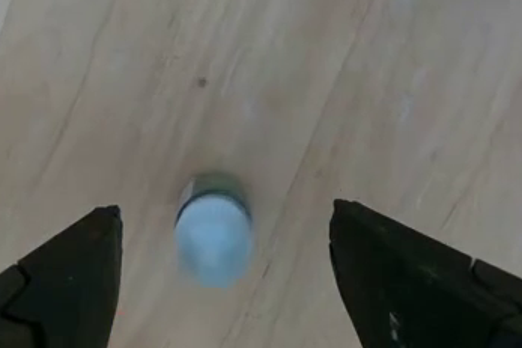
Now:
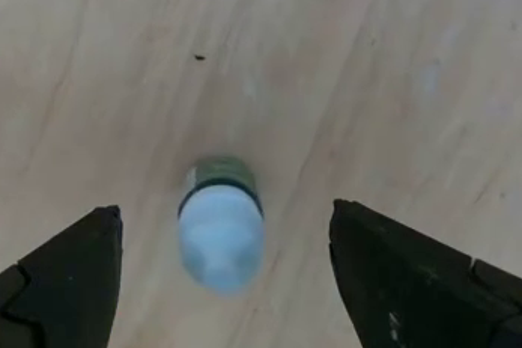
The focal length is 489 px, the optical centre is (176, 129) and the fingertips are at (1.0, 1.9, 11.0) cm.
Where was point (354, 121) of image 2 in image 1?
[338, 143]
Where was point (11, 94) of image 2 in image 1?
[29, 109]
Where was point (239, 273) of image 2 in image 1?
[232, 279]
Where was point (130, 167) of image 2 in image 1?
[135, 179]
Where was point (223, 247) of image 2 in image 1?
[217, 254]
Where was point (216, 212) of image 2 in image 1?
[211, 220]
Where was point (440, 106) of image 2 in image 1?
[413, 133]
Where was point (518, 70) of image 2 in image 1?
[480, 104]
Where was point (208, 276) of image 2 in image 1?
[203, 280]
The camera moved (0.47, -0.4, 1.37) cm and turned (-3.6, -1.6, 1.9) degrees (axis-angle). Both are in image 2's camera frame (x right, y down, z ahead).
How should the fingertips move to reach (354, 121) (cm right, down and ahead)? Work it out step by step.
In image 1: (338, 143)
Lens distortion: small
Without the rotation = (338, 143) rotated by (3.6, 1.6, -1.9) degrees = (353, 107)
Disparity in y = 107 - 121 = -14 px
Pixels from centre = 107 - 129 = -22 px
Depth = (focal length × move down - pixels from centre × move ahead) / disparity = (489 × (-0.4) - (-22) × 1.37) / (-14) = (-195.6 - (-30.14)) / (-14) = -165.46 / (-14) = 11.8 cm
Right of the camera = (x - centre x) × depth / focal length = (354 - 176) × 11.8 / 489 = 4.3 cm
Down from the camera = (y - centre y) × depth / focal length = (121 - 129) × 11.8 / 489 = -0.2 cm
Offset = (right, down, depth) - fingertips = (4.3, -0.2, 11.8) - (1.0, 1.9, 11.0) = (3.3, -2.1, 0.8) cm
If I closed now, would that point be between the fingertips? no
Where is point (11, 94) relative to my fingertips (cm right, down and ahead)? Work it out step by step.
In image 1: (29, 109)
Lens distortion: small
Without the rotation = (29, 109) rotated by (3.6, 1.6, -1.9) degrees = (42, 83)
Disparity in x = 42 - 11 = 31 px
Pixels from centre = 42 - 176 = -134 px
Depth = (focal length × move right - pixels from centre × move ahead) / disparity = (489 × 0.47 - (-134) × 1.37) / 31 = (229.83 - (-183.58)) / 31 = 413.41 / 31 = 13.3 cm
Right of the camera = (x - centre x) × depth / focal length = (11 - 176) × 13.3 / 489 = -4.5 cm
Down from the camera = (y - centre y) × depth / focal length = (94 - 129) × 13.3 / 489 = -1.0 cm
Offset = (right, down, depth) - fingertips = (-4.5, -1.0, 13.3) - (1.0, 1.9, 11.0) = (-5.5, -2.9, 2.3) cm
If I closed now, would that point be between the fingertips? no
